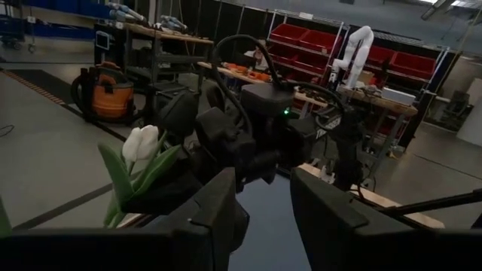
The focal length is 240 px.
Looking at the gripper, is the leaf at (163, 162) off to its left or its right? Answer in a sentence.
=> To reach the leaf at (163, 162), the hand has to go left.
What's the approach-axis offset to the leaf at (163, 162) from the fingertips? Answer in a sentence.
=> Along the tool axis, the leaf at (163, 162) sits beyond the tool tip by 14.2 cm.
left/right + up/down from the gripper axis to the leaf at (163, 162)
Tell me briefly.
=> Shift 9.6 cm left and 5.9 cm down.
